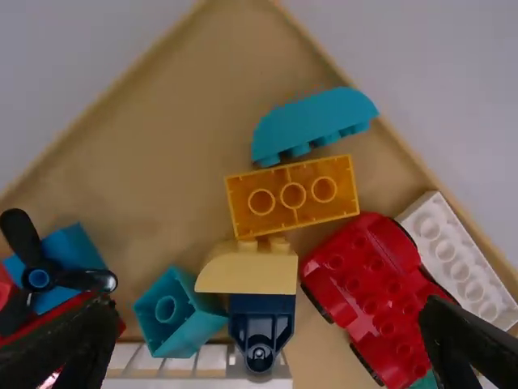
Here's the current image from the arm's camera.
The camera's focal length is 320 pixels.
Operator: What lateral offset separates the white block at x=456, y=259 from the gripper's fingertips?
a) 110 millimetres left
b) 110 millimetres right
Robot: b
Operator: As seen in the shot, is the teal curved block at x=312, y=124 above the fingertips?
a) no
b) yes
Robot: b
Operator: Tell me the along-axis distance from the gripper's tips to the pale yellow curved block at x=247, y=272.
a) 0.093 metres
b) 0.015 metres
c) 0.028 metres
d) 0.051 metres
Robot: d
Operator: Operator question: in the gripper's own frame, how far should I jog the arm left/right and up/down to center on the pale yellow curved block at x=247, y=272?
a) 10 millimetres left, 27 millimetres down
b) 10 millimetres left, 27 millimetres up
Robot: a
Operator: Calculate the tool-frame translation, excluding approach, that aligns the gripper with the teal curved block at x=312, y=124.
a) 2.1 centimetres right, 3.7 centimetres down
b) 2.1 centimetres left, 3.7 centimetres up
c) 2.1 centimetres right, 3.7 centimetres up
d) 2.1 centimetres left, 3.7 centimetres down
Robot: c
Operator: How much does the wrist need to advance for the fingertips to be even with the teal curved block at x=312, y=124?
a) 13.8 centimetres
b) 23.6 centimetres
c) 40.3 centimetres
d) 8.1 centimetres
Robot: d
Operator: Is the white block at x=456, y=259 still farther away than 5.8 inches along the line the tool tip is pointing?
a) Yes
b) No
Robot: b
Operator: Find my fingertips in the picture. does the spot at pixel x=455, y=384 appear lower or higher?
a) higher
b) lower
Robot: b
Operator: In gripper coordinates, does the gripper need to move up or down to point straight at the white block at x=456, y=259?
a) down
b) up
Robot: a
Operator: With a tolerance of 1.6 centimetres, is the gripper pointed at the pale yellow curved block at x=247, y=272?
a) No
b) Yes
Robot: a
